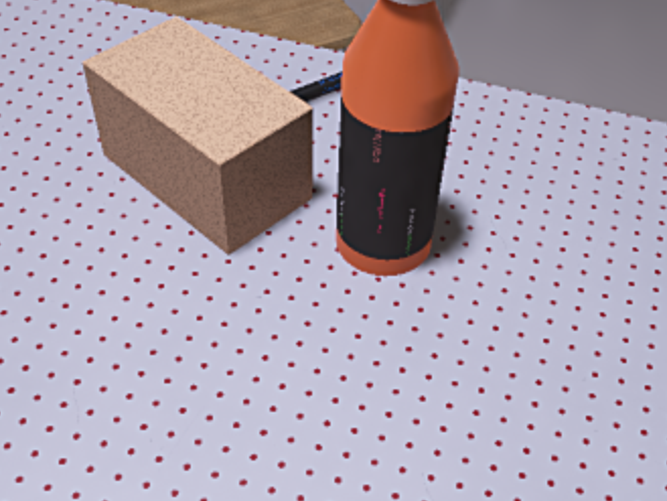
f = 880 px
Looking at this photo, what's the depth of the box at (203, 130)? In centimeters, please. Return JSON.
Answer:
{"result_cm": 50.3}
The spot at (248, 216) — depth? In centimeters, please. Return JSON.
Answer:
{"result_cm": 53.2}
From where this photo was taken, how far away is the spot at (372, 258)? In centimeters, please. Return JSON.
Answer:
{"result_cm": 52.3}
